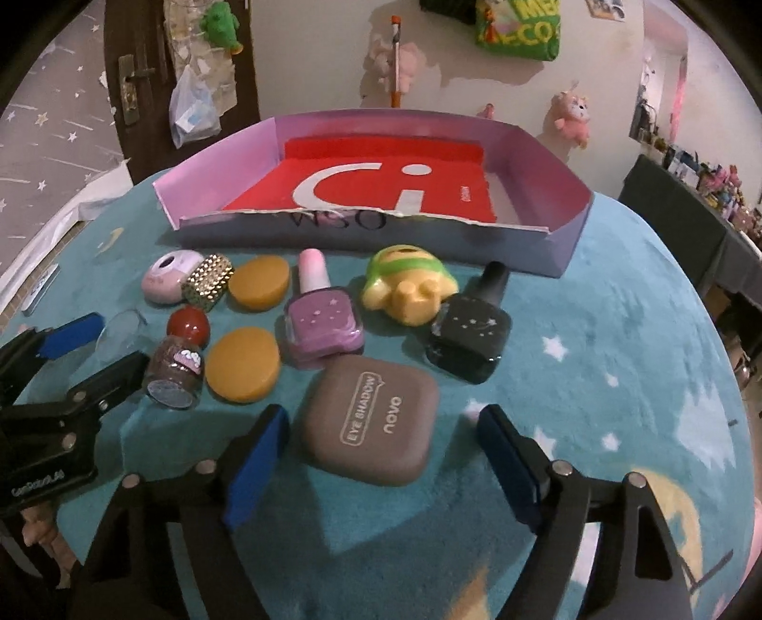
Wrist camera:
Compare the box seen at (562, 248) with the purple bottle seen at (324, 329): which one is closer to the camera? -> The purple bottle.
How wide does the hand have to open to take the black bottle seen at (469, 334)? -> 3.4 cm.
camera to the brown compact seen at (372, 425) distance pls -> 10.0 cm.
How far is it from the box seen at (562, 248) over to the black bottle seen at (469, 334)? -> 9.9 cm.
